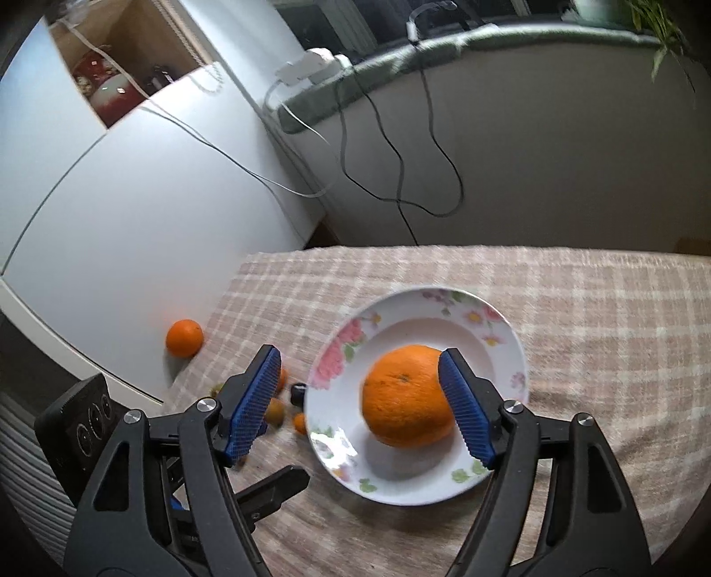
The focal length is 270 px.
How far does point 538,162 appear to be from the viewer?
0.39 metres

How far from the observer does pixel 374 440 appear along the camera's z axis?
194 millimetres

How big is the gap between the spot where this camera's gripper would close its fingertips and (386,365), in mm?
55

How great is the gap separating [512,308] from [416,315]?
9.0cm

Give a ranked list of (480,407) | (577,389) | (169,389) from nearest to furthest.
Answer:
(480,407), (577,389), (169,389)

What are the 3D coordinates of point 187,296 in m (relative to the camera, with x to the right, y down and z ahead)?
(-0.320, 0.030, 0.445)

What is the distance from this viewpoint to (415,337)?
0.777 ft

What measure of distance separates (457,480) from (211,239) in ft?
1.78

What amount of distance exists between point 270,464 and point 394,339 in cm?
18.1

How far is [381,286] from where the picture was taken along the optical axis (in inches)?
12.19

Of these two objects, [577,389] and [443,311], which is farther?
[443,311]

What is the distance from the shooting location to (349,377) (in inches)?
9.29

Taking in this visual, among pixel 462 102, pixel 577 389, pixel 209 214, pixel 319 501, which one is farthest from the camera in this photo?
pixel 209 214

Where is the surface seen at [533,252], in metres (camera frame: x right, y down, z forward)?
(0.180, -0.029, 0.238)

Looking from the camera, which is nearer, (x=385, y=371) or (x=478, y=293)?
(x=385, y=371)

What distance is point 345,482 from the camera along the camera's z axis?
0.16 m

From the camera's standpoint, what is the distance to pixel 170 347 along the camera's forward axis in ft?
1.26

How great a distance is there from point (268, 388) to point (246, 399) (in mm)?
20

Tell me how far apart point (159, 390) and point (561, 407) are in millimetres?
583

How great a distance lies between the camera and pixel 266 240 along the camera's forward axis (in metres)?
0.60

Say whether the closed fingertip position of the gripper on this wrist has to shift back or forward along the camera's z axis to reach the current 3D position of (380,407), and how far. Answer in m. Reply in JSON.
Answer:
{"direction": "forward", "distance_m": 0.027}

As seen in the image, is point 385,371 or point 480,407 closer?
point 480,407

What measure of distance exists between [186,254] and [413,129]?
0.48 metres

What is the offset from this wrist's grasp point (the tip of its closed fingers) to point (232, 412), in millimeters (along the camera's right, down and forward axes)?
(-39, 4, -59)

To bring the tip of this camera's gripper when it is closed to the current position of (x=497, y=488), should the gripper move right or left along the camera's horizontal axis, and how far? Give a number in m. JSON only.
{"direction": "right", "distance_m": 0.031}

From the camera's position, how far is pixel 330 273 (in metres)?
0.36

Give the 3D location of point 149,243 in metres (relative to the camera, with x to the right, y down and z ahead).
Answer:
(-0.364, -0.065, 0.378)
